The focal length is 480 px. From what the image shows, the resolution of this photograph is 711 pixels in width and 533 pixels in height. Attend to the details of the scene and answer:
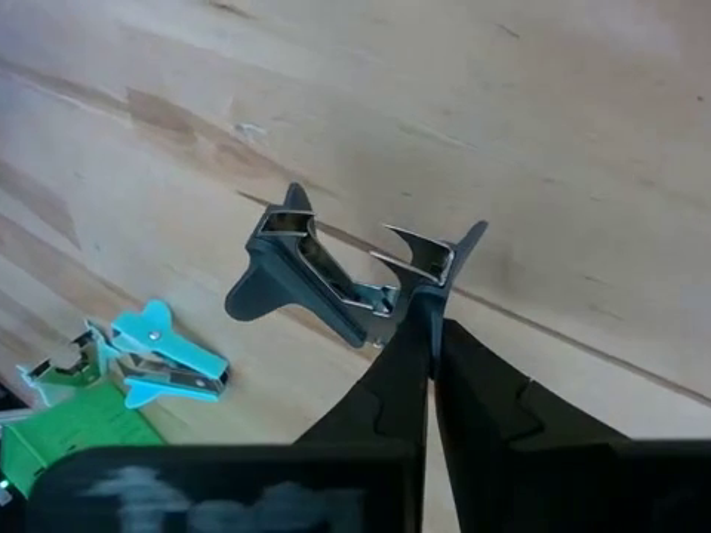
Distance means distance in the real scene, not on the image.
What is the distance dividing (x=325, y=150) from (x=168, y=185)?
8.0cm

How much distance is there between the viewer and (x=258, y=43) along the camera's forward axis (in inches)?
5.14

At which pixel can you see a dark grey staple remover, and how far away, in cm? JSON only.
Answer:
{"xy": [329, 277], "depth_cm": 11.1}

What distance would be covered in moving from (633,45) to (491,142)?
0.033m

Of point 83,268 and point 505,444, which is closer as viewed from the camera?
point 505,444

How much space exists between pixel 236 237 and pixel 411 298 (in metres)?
0.094

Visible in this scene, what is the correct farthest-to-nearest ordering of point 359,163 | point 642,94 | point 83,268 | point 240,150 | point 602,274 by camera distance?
point 83,268 > point 240,150 > point 359,163 > point 602,274 > point 642,94

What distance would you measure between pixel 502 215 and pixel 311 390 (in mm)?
117

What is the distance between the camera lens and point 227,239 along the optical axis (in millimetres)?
180

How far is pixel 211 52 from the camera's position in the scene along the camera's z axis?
14.2 centimetres

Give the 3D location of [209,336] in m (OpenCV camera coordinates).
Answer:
(-0.065, 0.032, 0.224)

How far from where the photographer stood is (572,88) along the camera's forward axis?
9.2 cm

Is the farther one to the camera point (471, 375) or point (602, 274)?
point (602, 274)

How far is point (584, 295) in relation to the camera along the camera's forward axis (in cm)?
11.1

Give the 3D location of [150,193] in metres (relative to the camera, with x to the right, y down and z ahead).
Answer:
(-0.080, -0.029, 0.195)

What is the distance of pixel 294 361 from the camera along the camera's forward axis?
19.5 centimetres

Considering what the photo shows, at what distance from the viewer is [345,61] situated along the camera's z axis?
0.387 feet

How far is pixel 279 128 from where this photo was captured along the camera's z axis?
140mm
